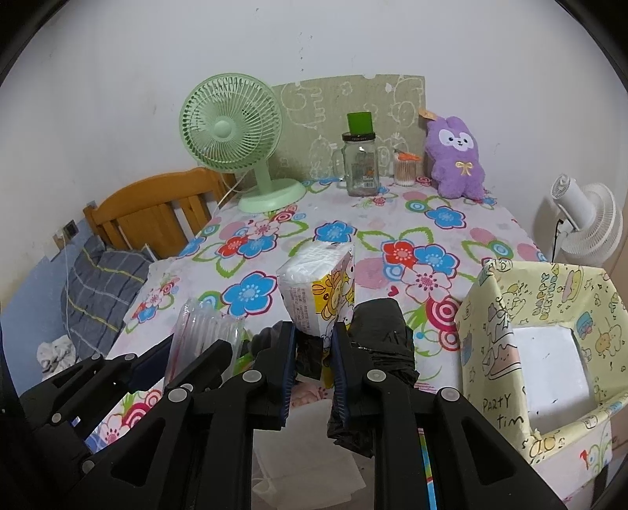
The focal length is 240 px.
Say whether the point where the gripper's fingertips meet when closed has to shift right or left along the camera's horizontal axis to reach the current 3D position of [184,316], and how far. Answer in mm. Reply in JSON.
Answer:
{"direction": "left", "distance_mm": 73}

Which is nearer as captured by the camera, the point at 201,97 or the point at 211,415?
the point at 211,415

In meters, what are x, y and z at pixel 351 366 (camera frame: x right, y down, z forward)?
(0.015, 0.037, 0.087)

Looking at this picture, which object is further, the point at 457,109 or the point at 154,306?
the point at 457,109

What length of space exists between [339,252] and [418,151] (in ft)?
1.939

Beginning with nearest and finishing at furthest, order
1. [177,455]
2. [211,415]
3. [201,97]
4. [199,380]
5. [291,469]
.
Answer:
[177,455] < [211,415] < [199,380] < [291,469] < [201,97]

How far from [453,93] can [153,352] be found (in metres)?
0.736

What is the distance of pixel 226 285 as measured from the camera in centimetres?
35.8

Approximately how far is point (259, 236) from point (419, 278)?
0.299 m

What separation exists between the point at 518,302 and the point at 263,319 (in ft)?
0.966

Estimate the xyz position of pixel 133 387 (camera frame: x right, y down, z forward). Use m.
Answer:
(-0.096, 0.064, 0.092)

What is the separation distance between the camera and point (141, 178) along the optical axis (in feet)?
2.344

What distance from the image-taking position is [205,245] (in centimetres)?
46.9

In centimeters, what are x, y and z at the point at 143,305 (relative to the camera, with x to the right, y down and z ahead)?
(-30.0, 6.4, 35.1)

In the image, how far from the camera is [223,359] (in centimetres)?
12.4

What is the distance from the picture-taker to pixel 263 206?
0.539m

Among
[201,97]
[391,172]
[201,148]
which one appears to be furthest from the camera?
[391,172]

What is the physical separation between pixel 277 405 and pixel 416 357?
0.196m

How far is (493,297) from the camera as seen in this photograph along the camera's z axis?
0.143m

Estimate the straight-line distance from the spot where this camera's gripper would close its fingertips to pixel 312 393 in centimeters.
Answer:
11.0

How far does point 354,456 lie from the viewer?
6.16 inches

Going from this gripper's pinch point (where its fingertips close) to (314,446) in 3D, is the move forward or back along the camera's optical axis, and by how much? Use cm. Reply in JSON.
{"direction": "forward", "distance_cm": 4.0}

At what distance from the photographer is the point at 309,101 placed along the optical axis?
51.5cm

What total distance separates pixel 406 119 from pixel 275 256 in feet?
1.589

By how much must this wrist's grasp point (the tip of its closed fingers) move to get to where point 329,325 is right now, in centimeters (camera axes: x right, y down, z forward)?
(0.7, -0.9, -1.5)

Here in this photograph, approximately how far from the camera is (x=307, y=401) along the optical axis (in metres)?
0.201

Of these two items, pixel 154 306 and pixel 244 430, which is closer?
pixel 244 430
